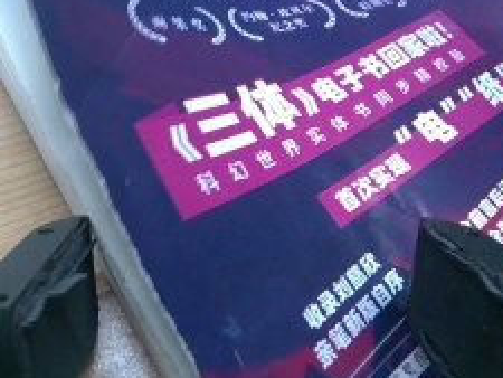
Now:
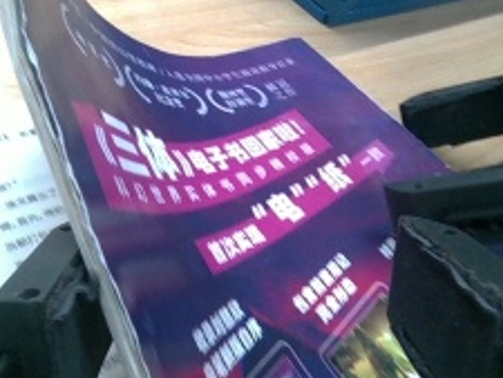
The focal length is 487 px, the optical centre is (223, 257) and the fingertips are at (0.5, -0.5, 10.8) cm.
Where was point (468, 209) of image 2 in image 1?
out of view
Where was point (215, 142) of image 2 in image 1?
[347, 59]
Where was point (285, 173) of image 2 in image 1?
[432, 84]
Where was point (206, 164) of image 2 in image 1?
[336, 91]
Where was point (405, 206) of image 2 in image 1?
out of view
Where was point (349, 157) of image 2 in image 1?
out of view
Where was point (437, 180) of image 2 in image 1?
out of view
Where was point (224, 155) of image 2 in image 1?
[358, 73]
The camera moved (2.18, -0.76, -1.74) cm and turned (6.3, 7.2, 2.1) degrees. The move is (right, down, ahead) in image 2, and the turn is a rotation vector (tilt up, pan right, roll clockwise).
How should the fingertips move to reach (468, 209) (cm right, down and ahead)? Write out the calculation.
In image 1: out of view, so can't triangulate
Estimated depth ≈ 14.9 cm
Right of the camera = (x - centre x) × depth / focal length = (468 - 223) × 14.9 / 487 = 7.5 cm
Down from the camera = (y - centre y) × depth / focal length = (209 - 257) × 14.9 / 487 = -1.5 cm
From the fingertips = (right, down, depth) - fingertips = (7.5, -1.5, 14.9) - (0.5, -0.5, 10.8) = (7.0, -1.0, 4.1) cm
Between the fingers? no
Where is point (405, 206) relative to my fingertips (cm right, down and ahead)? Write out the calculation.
In image 1: out of view, so can't triangulate
Estimated depth ≈ 15.6 cm
Right of the camera = (x - centre x) × depth / focal length = (405 - 223) × 15.6 / 487 = 5.8 cm
Down from the camera = (y - centre y) × depth / focal length = (206 - 257) × 15.6 / 487 = -1.6 cm
From the fingertips = (right, down, depth) - fingertips = (5.8, -1.6, 15.6) - (0.5, -0.5, 10.8) = (5.3, -1.1, 4.8) cm
Between the fingers? no
